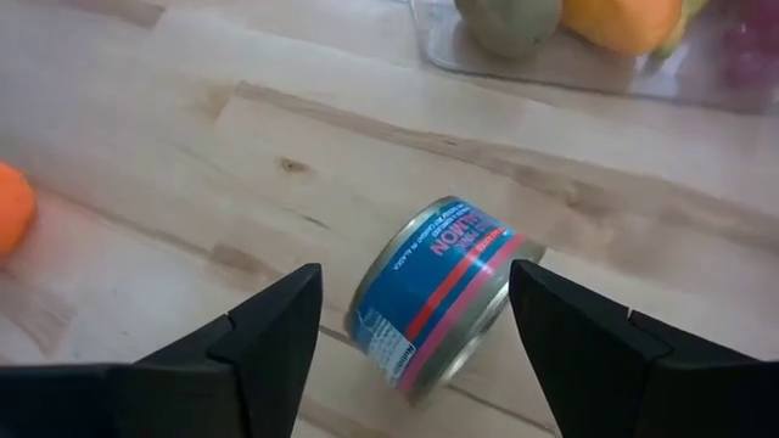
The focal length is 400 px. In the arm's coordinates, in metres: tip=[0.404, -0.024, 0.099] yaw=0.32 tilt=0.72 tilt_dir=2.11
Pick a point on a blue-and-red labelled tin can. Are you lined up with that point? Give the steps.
Blue-and-red labelled tin can: at (431, 297)
Where the gripper would land, going straight down: (433, 295)
Gap right in the picture ≈ -0.001 m
Gap up in the picture ≈ -0.001 m
Picture right, in the arm's axes = (cos(yaw), sin(yaw)) = (cos(0.32), sin(0.32)) = (0.949, 0.315)
Picture up, in the arm's axes = (-sin(yaw), cos(yaw)) = (-0.315, 0.949)
Move = gap right × picture right + gap up × picture up = -0.001 × (0.949, 0.315) + (-0.001) × (-0.315, 0.949) = (-0.001, -0.001) m
Goal = tip + move = (0.404, -0.024) + (-0.001, -0.001) = (0.403, -0.025) m
Length of the move = √((-0.001)² + (-0.001)²) = 0.001 m
Lined up (within 0.02 m)? 0.001 < 0.02, so yes
